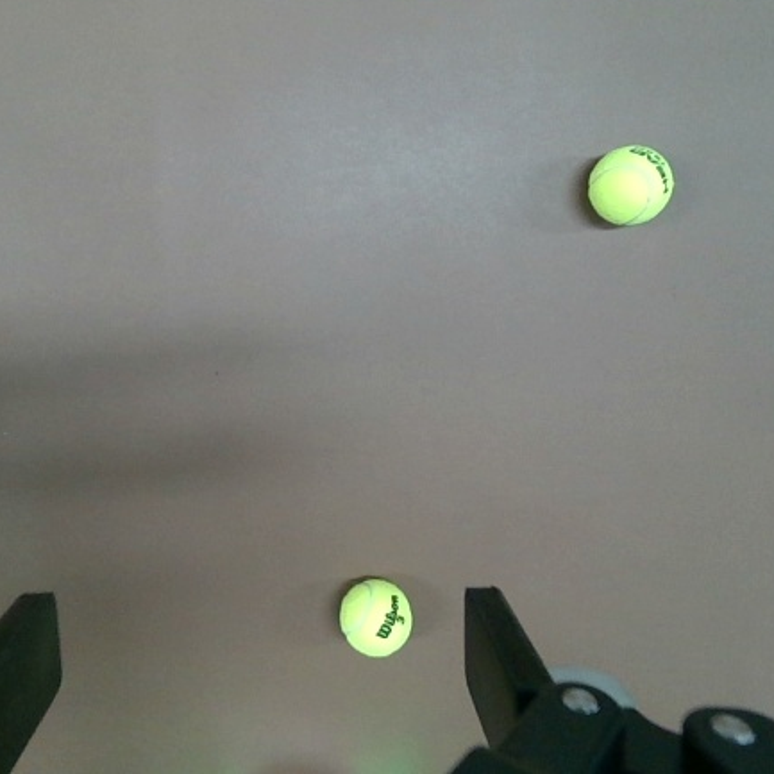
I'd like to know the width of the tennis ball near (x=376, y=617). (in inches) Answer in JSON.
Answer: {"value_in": 2.8}
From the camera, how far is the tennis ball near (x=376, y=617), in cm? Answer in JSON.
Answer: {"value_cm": 63.3}
